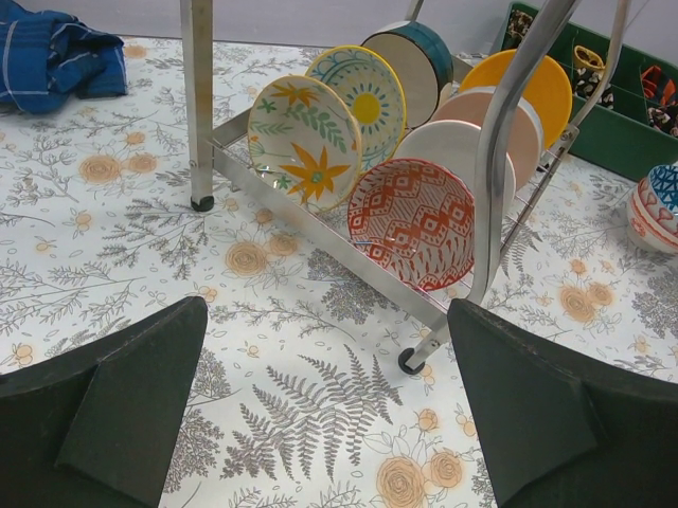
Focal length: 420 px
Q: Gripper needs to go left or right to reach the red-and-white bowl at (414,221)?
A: Right.
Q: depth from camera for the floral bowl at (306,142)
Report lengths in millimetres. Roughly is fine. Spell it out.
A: Four hundred nine millimetres.
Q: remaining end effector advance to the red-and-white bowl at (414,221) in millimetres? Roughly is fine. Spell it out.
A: One hundred ninety-one millimetres.
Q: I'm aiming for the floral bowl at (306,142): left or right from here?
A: Left.
